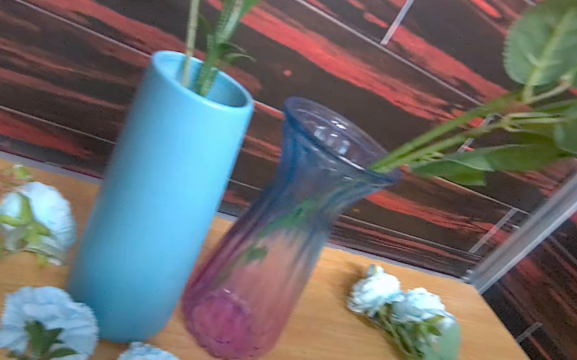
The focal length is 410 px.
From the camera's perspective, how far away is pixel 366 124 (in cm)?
58.7

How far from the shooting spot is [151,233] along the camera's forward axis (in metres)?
0.277

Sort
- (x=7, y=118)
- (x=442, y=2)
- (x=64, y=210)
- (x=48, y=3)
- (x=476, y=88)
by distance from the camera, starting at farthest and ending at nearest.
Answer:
(x=476, y=88) → (x=442, y=2) → (x=7, y=118) → (x=48, y=3) → (x=64, y=210)

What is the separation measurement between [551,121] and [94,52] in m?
0.392

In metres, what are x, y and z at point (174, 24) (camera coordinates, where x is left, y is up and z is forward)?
(0.120, 0.147, 0.437)

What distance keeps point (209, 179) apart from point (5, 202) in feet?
0.623

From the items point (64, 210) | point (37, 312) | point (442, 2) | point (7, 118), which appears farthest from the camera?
point (442, 2)

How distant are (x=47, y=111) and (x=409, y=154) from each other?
0.374 m

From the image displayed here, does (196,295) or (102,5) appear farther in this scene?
(102,5)

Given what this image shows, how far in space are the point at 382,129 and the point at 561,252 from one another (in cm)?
43.8

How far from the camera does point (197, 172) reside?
10.48 inches

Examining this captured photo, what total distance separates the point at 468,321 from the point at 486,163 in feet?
1.771

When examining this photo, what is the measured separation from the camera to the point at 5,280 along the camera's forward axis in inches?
12.01

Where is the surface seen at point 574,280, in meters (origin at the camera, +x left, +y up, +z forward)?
(-0.474, -0.168, 0.764)

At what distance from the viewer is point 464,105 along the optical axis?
0.628 metres

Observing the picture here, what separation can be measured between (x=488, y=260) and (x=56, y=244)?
814 millimetres

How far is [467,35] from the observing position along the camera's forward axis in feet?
1.862

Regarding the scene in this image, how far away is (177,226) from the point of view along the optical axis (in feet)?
0.920

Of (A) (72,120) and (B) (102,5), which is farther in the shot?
(A) (72,120)

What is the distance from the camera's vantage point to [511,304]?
826 millimetres

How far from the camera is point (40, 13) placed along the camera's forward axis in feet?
1.276

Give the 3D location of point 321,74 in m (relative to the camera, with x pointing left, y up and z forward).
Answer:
(-0.033, 0.112, 0.524)

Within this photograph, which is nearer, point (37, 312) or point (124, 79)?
point (37, 312)
